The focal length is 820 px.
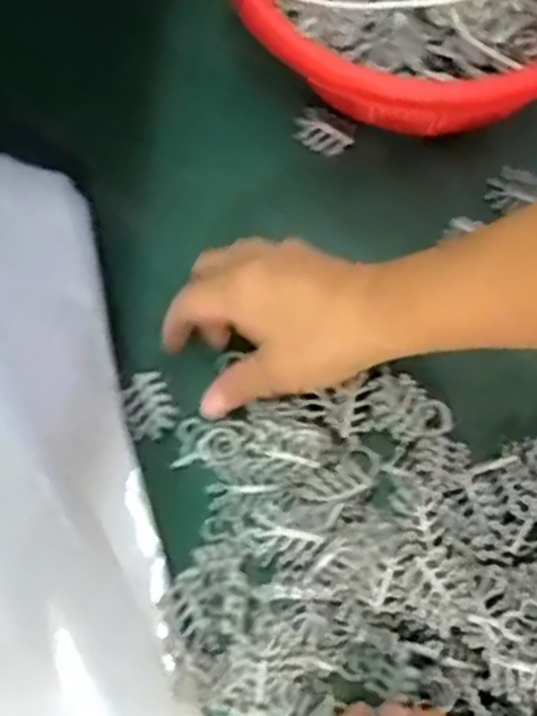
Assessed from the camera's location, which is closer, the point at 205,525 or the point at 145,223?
the point at 205,525

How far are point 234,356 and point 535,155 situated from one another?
0.214 meters

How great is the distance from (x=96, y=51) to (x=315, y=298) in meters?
0.264

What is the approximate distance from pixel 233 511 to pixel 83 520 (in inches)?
2.90

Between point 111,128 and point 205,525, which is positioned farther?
point 111,128

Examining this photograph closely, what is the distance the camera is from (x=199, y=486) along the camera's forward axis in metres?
0.428

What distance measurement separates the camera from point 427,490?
0.400 m

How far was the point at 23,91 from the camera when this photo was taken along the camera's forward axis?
53.0 centimetres

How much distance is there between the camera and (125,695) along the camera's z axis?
1.158 ft

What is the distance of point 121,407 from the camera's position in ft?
1.435

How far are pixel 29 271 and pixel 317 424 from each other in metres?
0.165

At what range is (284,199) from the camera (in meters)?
0.477

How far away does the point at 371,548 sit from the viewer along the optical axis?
39.0 cm

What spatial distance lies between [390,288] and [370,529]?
0.125 metres

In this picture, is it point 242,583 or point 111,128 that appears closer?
point 242,583

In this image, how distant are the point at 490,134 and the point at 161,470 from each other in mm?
268

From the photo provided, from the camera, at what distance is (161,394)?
1.445 ft

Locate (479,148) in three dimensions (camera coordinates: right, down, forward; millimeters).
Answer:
(127, -126, 475)

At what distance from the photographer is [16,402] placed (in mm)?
401

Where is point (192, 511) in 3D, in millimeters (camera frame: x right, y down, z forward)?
(-36, 77, 424)

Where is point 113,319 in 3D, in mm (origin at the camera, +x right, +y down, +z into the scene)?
(-83, -22, 467)
